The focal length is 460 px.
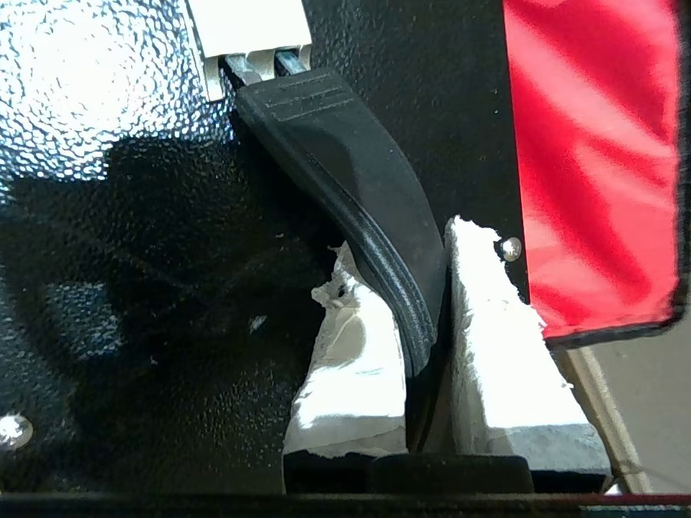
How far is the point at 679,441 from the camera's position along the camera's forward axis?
1.352 ft

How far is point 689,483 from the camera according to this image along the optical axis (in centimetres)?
43.5

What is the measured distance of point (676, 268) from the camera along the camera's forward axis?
0.305 metres

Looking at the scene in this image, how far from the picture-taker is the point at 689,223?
0.922 feet

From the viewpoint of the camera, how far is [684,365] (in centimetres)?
35.3

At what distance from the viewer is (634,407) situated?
0.438 metres

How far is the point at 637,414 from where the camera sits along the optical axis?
44.0 centimetres
